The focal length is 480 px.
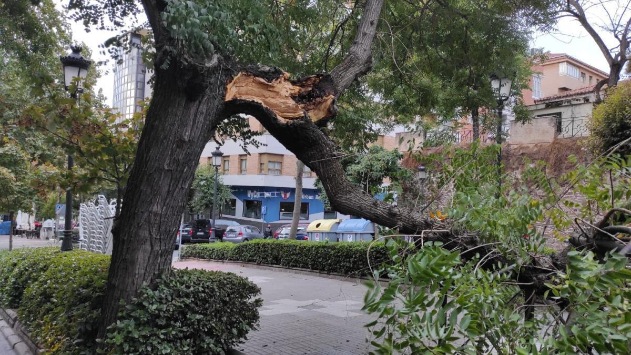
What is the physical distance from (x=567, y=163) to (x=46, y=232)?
3586 centimetres

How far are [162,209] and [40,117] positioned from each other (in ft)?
8.22

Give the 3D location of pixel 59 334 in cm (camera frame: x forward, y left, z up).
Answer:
(522, 281, -172)

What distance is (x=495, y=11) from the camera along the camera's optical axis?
873 centimetres

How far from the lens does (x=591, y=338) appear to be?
6.24 feet

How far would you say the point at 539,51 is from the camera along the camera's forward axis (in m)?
17.4

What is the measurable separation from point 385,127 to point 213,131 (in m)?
12.9

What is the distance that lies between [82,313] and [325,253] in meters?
8.89

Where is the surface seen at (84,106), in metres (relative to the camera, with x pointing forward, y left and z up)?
(6.11, 2.96, 0.91)

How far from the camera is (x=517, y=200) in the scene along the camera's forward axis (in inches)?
124

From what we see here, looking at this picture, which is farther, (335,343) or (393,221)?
(335,343)

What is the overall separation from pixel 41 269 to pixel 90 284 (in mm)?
3203

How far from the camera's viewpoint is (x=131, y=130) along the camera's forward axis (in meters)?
6.60

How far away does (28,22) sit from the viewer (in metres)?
9.09

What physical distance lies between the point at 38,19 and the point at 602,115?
12.4 metres

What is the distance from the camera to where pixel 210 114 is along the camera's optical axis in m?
4.83

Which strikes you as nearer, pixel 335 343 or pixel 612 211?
pixel 612 211

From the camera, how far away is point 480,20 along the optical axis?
27.9 ft

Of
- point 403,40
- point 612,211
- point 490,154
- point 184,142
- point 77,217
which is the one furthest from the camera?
point 77,217

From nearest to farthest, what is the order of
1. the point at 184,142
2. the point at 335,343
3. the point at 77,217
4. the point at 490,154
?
1. the point at 490,154
2. the point at 184,142
3. the point at 335,343
4. the point at 77,217

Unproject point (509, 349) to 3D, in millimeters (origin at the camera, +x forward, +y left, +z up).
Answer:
(2355, -958, -850)

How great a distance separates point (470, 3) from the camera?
9531 millimetres

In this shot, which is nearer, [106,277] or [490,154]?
[490,154]
